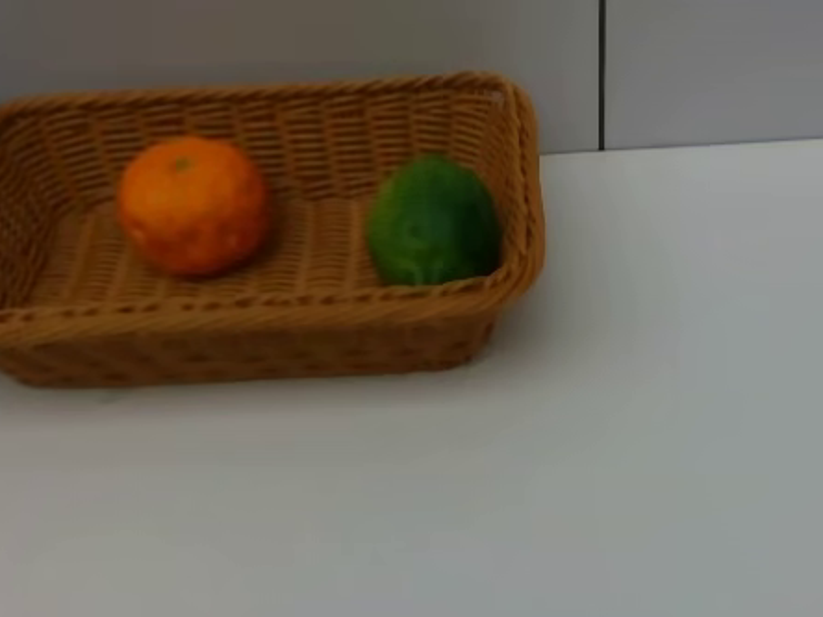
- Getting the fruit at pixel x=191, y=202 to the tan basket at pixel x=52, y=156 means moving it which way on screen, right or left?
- Left
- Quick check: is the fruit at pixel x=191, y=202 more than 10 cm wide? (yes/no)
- No
